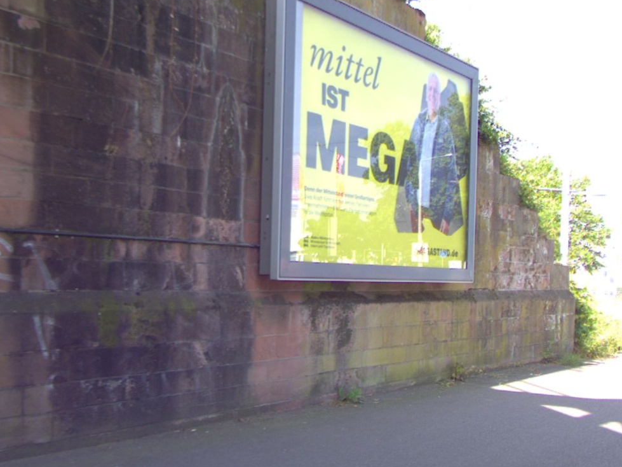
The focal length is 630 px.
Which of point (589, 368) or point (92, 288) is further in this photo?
point (589, 368)

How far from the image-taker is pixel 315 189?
6.54 m

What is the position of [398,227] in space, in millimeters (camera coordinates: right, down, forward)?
(1000, -61, 7730)

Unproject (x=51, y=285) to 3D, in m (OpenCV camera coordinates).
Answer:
(-1.96, 0.37, 4.55)

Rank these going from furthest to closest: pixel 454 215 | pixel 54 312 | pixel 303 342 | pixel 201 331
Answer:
pixel 454 215
pixel 303 342
pixel 201 331
pixel 54 312

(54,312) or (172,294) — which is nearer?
(54,312)

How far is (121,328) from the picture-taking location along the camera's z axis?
4921 mm

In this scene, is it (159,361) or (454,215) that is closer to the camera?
(159,361)

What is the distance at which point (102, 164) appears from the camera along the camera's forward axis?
16.1ft

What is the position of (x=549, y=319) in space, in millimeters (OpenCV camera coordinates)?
(4018, 1444, 11537)

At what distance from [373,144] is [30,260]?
415 cm

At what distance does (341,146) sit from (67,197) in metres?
3.15

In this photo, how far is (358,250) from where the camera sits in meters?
7.13

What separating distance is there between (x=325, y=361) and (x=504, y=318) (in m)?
4.34

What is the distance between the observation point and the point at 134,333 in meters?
5.02

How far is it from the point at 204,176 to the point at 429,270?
136 inches

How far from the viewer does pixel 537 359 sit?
1107 cm

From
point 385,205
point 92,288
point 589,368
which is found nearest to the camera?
point 92,288

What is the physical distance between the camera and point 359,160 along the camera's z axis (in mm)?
7142

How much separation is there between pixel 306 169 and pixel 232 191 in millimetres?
832

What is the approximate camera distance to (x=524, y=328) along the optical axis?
1073 cm

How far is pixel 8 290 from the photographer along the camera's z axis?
14.0 ft

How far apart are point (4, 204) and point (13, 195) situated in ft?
0.30
